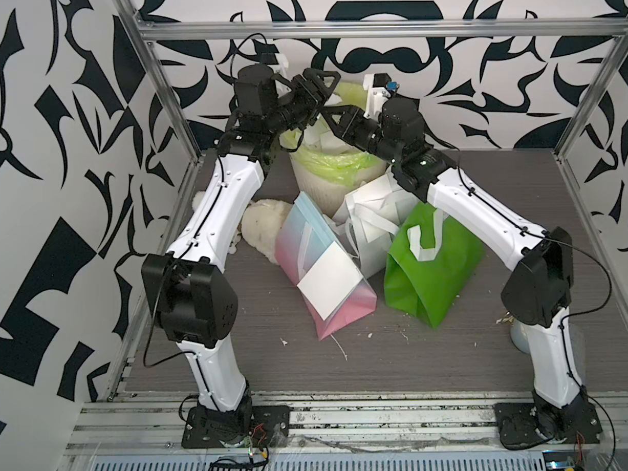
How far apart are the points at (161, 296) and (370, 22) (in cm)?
78.2
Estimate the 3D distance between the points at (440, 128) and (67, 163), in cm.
96.1
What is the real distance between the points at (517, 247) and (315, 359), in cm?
52.0
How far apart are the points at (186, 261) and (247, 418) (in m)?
0.370
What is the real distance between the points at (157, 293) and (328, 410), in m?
0.473
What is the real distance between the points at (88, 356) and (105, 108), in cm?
52.7
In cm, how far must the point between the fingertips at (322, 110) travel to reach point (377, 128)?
14.1
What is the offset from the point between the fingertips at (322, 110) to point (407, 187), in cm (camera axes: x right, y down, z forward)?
15.5, 15.4, -12.7
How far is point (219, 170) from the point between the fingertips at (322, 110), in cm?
27.7
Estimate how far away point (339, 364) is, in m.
0.842
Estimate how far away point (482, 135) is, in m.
1.248
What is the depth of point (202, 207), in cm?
52.9
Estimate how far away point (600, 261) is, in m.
1.038
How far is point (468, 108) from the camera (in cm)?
118.6
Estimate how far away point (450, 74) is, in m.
1.093
